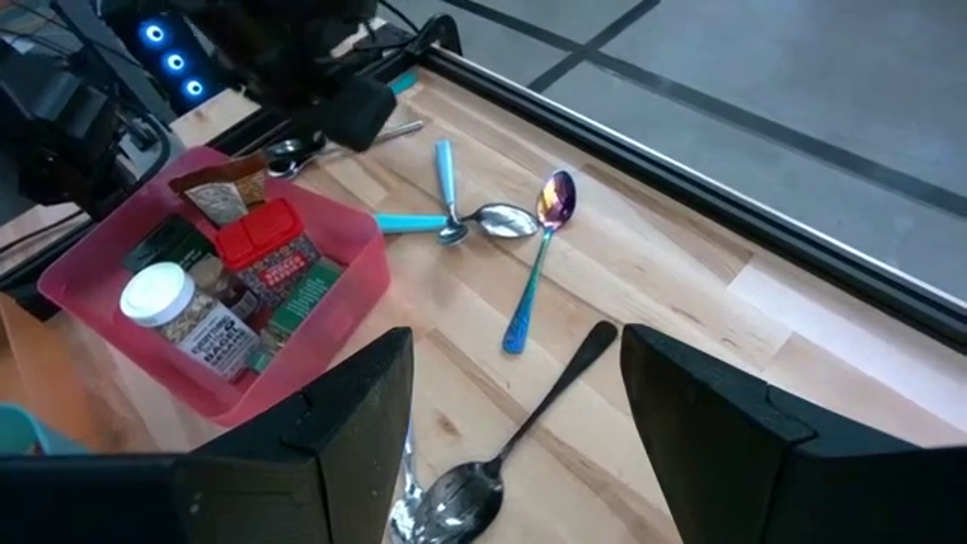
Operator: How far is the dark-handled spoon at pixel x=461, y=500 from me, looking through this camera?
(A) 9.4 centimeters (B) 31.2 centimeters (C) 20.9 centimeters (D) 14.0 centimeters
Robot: (B)
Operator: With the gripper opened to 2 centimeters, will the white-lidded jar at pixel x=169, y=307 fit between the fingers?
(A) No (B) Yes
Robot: (A)
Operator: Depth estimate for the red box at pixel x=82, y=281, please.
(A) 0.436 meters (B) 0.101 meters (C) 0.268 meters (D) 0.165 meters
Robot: (A)
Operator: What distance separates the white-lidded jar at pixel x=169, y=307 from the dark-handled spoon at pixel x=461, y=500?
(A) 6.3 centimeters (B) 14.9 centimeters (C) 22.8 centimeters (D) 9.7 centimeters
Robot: (C)
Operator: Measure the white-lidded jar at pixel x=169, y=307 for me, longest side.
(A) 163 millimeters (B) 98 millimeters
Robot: (B)
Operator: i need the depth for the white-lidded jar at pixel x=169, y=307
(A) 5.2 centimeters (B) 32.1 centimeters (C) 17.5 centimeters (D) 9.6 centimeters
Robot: (B)
